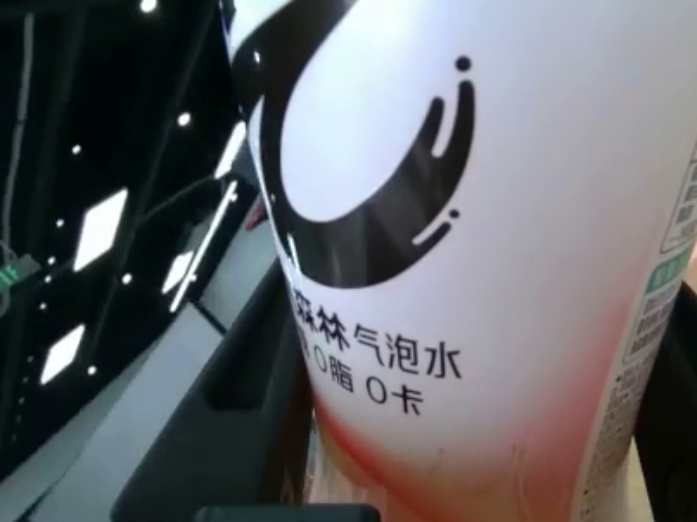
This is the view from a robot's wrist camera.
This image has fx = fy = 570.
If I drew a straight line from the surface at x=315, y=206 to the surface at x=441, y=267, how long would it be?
16 millimetres
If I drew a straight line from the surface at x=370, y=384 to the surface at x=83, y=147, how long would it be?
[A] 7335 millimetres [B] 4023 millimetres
B
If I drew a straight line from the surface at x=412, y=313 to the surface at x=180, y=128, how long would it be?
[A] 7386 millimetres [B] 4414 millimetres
B
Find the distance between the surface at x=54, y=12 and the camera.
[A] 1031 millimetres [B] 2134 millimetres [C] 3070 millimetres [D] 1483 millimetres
C
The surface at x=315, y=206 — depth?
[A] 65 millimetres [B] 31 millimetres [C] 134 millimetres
A
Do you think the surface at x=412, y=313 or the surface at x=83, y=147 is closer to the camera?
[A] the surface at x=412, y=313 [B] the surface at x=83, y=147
A
